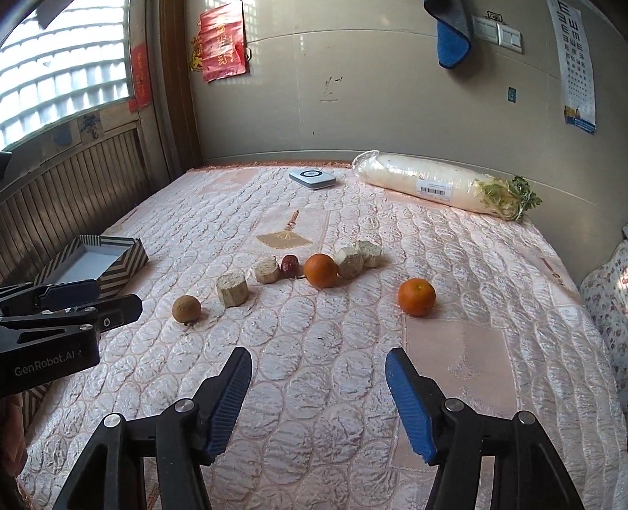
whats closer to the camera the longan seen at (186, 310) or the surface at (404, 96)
longan seen at (186, 310)
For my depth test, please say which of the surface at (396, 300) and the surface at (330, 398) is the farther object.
surface at (396, 300)
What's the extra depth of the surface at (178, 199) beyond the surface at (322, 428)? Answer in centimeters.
36.1
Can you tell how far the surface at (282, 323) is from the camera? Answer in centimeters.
21.9
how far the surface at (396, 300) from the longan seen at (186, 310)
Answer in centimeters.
19.3
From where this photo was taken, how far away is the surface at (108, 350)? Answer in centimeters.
19.2
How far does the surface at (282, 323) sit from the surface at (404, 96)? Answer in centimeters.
71.3
